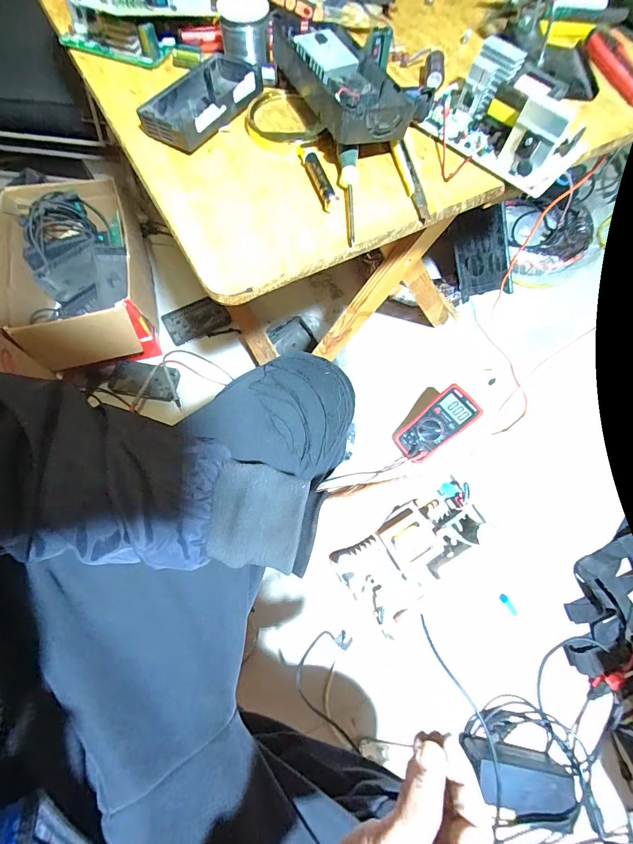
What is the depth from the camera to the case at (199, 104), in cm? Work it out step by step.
Edge pixels: (153, 139), (252, 66)
Real span across the view ≈ 12.8 cm
Apparent span = sqrt((252 - 153)^2 + (139 - 66)^2) = 123 px
Focal length ≈ 360 px
Depth = focal length * real span / apparent span = 360 * 12.8 / 123 = 37.5 cm
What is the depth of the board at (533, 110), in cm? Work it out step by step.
Edge pixels: (451, 83), (559, 177)
Real span across the view ≈ 14.7 cm
Apparent span = sqrt((559 - 451)^2 + (177 - 83)^2) = 143 px
Depth = focal length * real span / apparent span = 360 * 14.7 / 143 = 37.0 cm
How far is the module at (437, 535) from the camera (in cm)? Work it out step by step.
Edge pixels: (392, 560), (477, 508)
Real span across the view ≈ 8.1 cm
Apparent span = sqrt((477 - 392)^2 + (560 - 508)^2) = 100 px
Depth = focal length * real span / apparent span = 360 * 8.1 / 100 = 29.2 cm
